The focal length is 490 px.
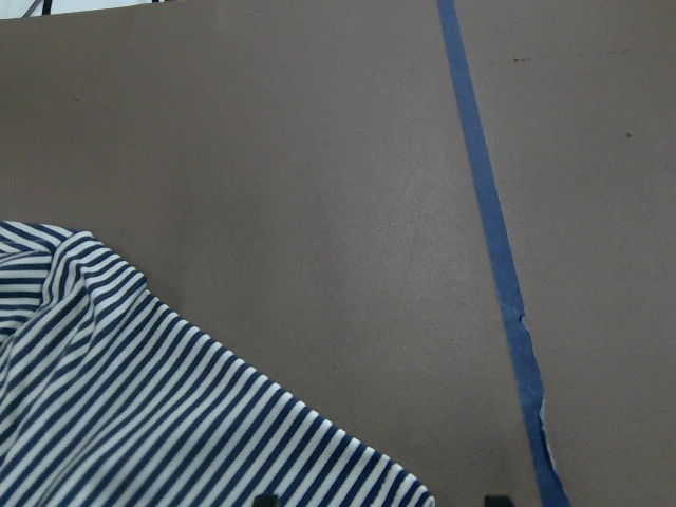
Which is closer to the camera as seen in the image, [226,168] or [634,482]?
[634,482]

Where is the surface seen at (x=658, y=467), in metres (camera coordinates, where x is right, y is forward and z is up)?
(0.116, 0.177, -0.079)

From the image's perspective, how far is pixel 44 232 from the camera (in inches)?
9.06

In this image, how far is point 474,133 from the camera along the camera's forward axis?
9.90 inches

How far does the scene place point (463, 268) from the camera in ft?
0.714

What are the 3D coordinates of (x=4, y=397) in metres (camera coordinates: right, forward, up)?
(-0.134, 0.195, -0.059)

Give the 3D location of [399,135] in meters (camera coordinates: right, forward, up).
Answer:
(0.031, 0.253, 0.060)

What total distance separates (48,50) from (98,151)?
0.095 m

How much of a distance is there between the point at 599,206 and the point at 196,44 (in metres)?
0.240

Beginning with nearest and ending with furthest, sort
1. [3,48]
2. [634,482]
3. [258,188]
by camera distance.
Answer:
[634,482] < [258,188] < [3,48]

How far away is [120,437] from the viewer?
0.187 meters

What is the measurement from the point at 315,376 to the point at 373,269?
0.176 feet

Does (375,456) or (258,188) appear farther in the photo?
(258,188)

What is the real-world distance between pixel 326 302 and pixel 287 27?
17.9cm

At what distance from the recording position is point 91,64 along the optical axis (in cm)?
29.0

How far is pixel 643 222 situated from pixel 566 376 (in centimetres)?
8.5

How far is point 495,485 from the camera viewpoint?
0.582ft

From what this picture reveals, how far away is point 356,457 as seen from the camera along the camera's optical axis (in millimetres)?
182

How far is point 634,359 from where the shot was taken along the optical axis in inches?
7.69

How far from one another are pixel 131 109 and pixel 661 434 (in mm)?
293

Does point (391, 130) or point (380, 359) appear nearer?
point (380, 359)

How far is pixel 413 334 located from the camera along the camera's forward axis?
0.205 metres

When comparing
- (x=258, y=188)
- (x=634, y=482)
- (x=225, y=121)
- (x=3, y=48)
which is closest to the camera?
(x=634, y=482)
